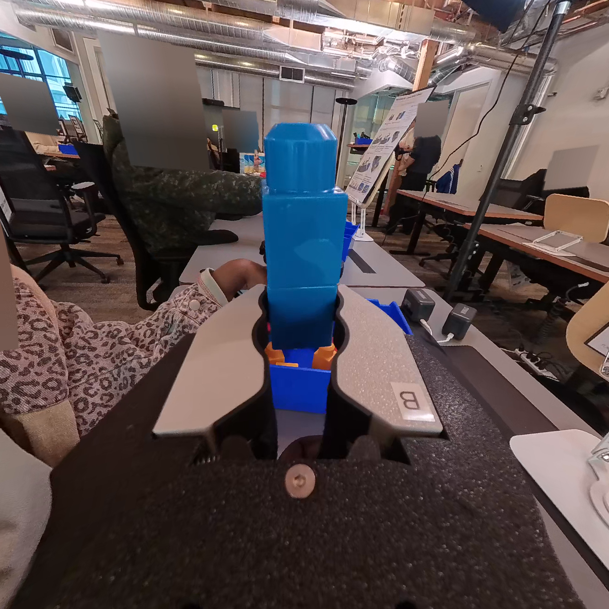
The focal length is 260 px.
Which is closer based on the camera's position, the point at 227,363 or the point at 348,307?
the point at 227,363

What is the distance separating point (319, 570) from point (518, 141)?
21.209ft

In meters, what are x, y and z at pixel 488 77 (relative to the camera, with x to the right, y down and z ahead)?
(3.250, -4.000, 4.510)

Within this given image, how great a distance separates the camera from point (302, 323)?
12.1 cm

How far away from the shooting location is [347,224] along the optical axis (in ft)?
3.518

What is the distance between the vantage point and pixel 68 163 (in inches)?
113.61

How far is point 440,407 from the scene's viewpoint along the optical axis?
6.9 centimetres

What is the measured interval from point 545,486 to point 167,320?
0.540 m

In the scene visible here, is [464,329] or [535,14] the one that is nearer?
[464,329]

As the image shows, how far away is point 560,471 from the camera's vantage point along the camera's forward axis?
349 millimetres

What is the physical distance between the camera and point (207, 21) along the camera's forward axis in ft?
13.731

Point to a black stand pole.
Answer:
(494, 165)

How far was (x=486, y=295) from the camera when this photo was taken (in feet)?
7.975

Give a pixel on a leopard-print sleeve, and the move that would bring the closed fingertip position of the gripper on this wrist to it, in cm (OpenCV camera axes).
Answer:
(99, 339), offset (-24.6, 5.1, 16.3)

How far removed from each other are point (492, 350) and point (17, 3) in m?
7.326

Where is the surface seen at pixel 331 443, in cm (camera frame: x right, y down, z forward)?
(3.5, 17.7, 32.7)

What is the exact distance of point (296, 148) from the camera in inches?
3.32

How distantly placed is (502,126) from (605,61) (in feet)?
4.260

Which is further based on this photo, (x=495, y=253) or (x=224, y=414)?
(x=495, y=253)
